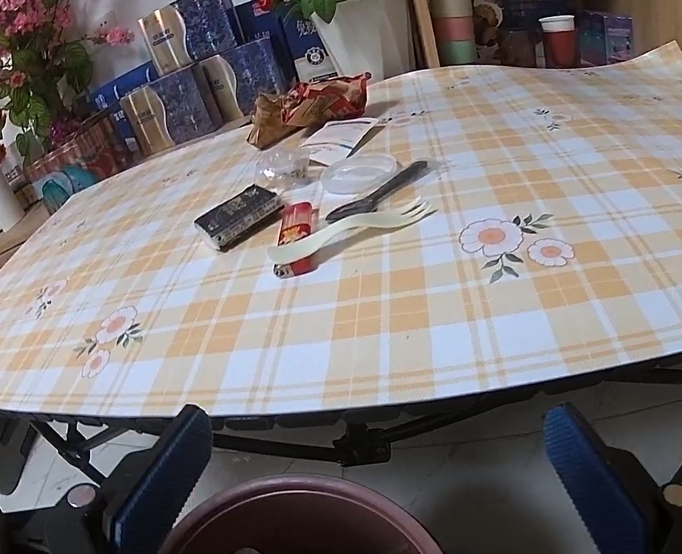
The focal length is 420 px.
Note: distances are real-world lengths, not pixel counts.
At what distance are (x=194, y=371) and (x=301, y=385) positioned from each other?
0.222ft

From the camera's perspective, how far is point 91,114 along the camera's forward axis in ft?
3.139

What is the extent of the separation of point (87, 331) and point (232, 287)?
0.135 meters

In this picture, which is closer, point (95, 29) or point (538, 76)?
point (538, 76)

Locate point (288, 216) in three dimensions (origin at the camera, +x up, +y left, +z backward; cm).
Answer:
(4.6, 4.0, -31.3)

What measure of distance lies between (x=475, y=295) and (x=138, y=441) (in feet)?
2.947

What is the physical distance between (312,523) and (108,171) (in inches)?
34.44

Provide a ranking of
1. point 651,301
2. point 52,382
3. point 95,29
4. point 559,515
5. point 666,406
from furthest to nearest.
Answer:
point 95,29, point 666,406, point 559,515, point 52,382, point 651,301

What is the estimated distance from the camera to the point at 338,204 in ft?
1.063

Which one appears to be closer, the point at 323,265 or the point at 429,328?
the point at 429,328

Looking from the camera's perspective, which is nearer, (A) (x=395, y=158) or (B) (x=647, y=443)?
(A) (x=395, y=158)

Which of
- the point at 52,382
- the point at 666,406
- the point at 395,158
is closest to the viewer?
the point at 52,382

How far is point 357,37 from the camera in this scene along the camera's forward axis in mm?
598

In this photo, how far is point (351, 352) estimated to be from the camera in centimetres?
19.7

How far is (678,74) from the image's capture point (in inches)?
18.13

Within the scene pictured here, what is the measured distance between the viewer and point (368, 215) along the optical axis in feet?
0.913

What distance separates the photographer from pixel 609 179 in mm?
257

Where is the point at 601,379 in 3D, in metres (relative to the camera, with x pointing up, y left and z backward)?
(-0.043, -0.110, -0.148)

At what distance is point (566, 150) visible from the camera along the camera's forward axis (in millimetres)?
308

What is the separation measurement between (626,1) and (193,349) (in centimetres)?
89.6

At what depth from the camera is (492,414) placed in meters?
0.667

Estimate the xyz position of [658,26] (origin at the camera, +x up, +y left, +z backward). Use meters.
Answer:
(0.451, -0.536, -0.468)

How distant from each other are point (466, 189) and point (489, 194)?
0.063ft
